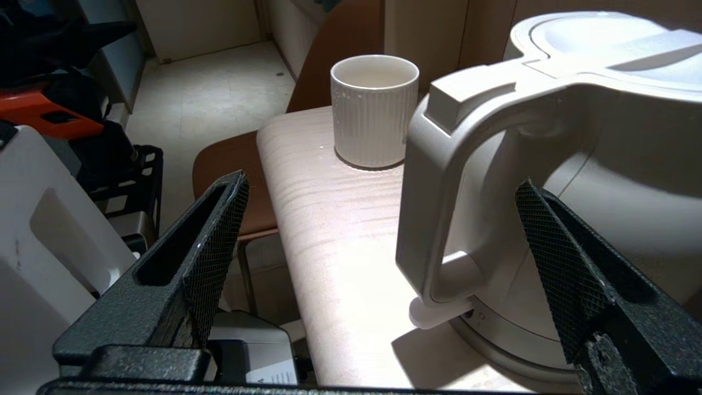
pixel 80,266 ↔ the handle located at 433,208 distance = 46.6 centimetres
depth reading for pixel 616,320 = 7.2 centimetres
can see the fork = no
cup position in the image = 374,110
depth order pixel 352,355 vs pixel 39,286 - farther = pixel 39,286
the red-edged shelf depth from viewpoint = not in this picture
